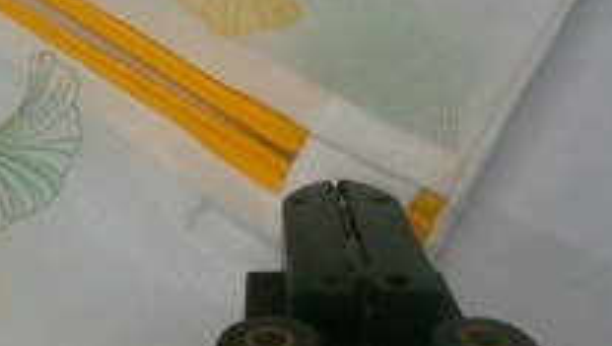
Query: Estimate the distance between the camera and the point at (31,252).
Result: 135 mm
Query: What's the range from the camera to the point at (84,31)?
Result: 154 mm
Query: i need the depth for the point at (306,175)
Result: 101 mm
Query: Depth reading at the point at (483,282)?
Result: 102 mm
